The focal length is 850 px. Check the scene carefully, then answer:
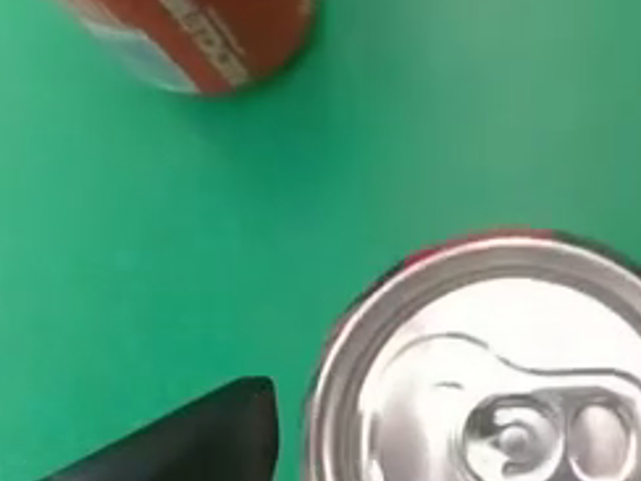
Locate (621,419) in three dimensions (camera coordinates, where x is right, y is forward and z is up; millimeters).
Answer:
(37, 100, -22)

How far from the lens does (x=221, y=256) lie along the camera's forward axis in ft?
0.83

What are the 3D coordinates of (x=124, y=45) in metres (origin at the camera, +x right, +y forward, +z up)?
(-0.048, 0.231, 0.049)

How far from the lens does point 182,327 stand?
0.25 metres

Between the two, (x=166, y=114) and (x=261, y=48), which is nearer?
(x=261, y=48)

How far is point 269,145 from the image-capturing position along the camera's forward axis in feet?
0.84

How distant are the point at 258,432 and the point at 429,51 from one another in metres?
0.17

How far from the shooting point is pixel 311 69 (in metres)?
0.26

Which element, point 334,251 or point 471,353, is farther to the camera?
point 334,251

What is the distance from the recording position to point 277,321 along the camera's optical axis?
24.4 cm

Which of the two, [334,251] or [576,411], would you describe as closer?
[576,411]

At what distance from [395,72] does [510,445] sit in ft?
0.55

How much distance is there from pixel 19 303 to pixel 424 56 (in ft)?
0.45

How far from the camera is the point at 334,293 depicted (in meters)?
0.24

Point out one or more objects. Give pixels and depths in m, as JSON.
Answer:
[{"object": "dark red can", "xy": [516, 442], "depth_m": 0.102}]

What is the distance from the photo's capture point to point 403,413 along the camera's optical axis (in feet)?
0.35

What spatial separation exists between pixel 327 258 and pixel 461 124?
0.05 m

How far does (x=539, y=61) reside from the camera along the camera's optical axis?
9.56 inches
